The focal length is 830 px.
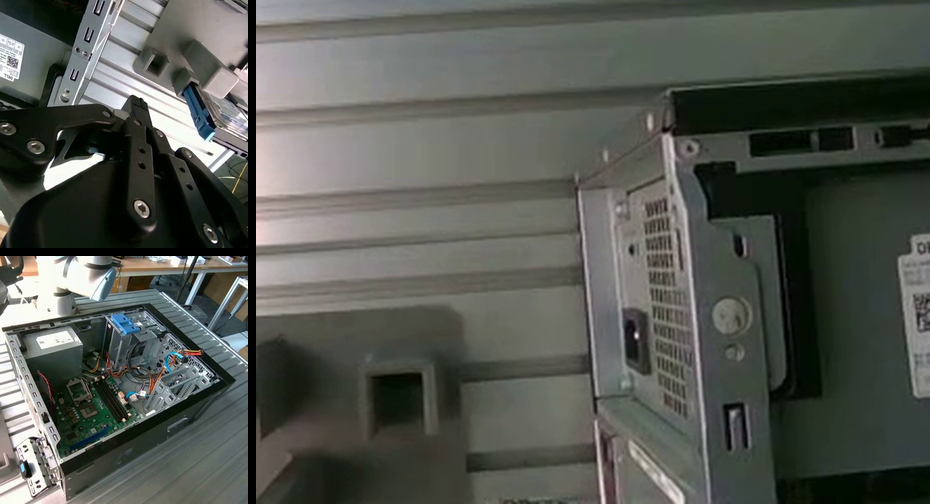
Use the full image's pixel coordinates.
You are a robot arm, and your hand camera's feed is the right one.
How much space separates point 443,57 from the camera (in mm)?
370

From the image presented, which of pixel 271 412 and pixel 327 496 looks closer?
pixel 271 412

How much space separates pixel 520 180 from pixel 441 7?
8.8 cm

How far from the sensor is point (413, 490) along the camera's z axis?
0.360 meters

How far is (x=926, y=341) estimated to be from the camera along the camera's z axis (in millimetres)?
231

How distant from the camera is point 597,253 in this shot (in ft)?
1.214

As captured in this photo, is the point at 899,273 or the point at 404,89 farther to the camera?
the point at 404,89

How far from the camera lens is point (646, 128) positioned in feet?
0.760

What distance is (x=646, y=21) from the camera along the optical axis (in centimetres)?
38.5

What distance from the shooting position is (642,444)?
281 millimetres

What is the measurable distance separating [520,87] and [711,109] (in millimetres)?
180

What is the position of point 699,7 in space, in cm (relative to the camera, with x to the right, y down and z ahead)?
(4.8, -11.4, 38.9)

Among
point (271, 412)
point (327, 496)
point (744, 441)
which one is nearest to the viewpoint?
point (744, 441)

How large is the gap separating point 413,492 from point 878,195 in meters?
0.236

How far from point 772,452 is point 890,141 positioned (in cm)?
8.5

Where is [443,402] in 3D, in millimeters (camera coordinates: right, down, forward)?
(-66, 65, 357)

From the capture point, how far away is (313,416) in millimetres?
353
